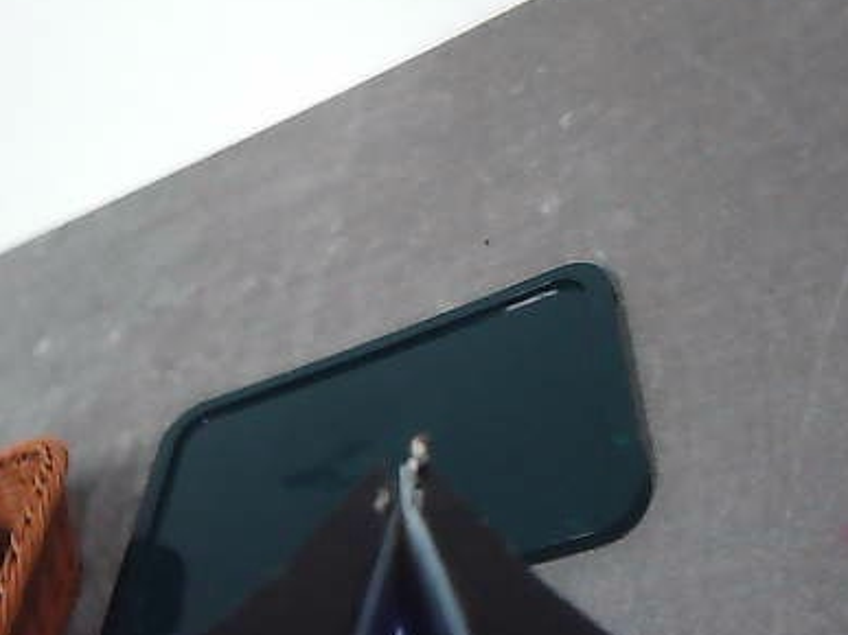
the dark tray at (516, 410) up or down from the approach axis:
down
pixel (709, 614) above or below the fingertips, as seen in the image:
below
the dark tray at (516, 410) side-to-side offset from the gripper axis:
2.0 inches to the right
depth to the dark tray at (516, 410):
17.5 inches
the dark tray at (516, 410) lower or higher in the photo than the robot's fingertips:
higher
